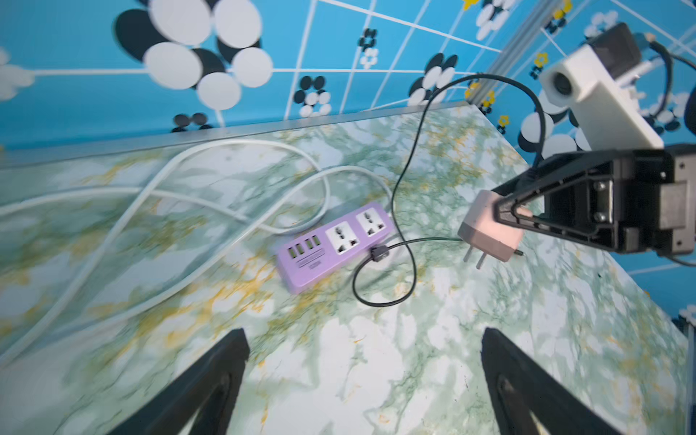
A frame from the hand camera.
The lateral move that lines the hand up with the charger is 10.8 cm to the right.
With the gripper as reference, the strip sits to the left.
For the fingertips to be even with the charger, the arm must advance 10.8 cm.
